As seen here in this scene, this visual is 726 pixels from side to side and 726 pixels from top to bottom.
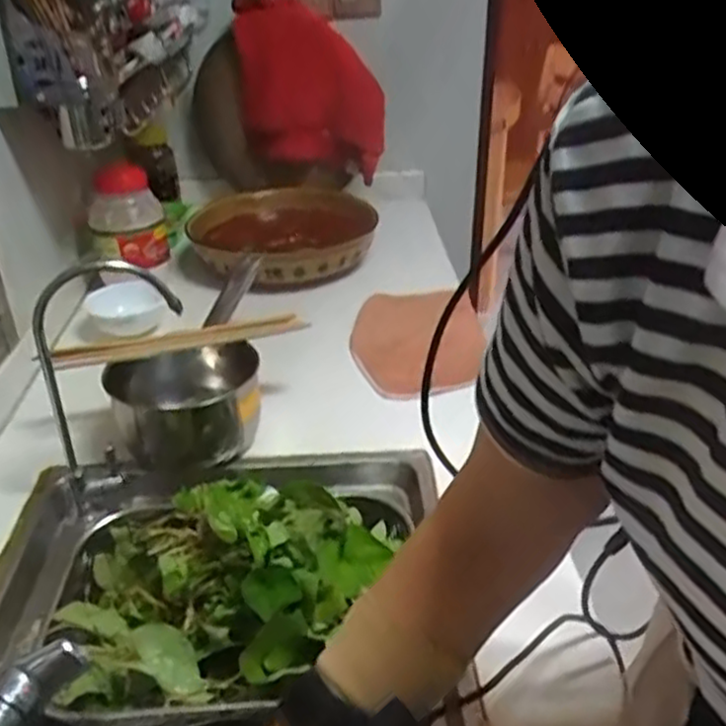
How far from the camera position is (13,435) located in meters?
0.84

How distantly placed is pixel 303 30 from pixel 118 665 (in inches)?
43.23

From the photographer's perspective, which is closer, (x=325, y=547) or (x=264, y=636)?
(x=264, y=636)

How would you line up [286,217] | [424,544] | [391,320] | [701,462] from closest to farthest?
[701,462] < [424,544] < [391,320] < [286,217]

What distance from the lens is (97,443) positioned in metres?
0.86

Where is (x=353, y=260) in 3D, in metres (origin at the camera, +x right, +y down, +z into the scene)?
(-0.016, -0.165, 1.194)

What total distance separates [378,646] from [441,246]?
3.887 feet

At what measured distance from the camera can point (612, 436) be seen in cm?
29.1

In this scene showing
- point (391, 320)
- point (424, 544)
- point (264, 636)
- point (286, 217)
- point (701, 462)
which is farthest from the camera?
point (286, 217)

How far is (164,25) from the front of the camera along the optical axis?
1.21 meters

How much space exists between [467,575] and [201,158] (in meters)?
1.24

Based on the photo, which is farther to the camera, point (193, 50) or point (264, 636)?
point (193, 50)

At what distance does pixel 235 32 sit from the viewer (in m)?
1.32

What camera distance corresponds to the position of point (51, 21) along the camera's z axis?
2.939 ft

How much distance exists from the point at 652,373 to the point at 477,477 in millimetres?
191

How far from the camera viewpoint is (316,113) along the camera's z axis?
1308 millimetres

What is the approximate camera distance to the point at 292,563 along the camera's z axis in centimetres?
65.5

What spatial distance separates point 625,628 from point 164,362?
0.54 meters

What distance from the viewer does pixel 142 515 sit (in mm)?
769

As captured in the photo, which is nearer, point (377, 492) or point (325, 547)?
point (325, 547)

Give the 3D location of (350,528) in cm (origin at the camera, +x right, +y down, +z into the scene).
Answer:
(-1.2, 15.1, 67.3)

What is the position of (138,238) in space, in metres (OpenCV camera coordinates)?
(-0.328, -0.182, 1.085)

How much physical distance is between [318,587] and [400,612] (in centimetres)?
19.3
